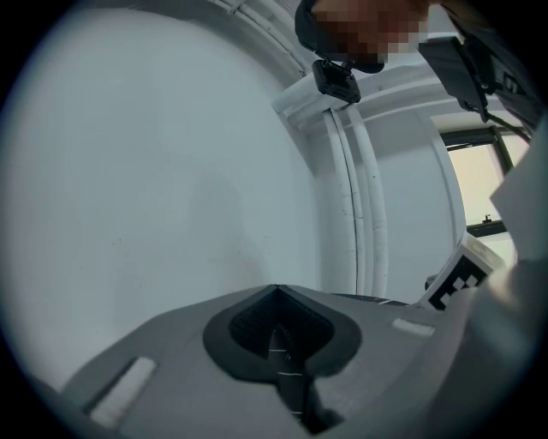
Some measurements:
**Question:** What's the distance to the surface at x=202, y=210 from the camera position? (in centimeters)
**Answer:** 40.7

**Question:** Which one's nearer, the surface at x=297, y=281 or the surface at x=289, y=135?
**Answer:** surface at x=297, y=281

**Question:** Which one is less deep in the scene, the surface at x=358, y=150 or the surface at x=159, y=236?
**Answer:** surface at x=159, y=236

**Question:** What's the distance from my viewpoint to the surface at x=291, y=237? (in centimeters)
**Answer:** 76.0

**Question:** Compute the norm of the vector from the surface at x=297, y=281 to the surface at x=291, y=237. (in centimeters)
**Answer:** 28.9

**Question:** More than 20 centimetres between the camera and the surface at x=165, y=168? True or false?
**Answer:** True.

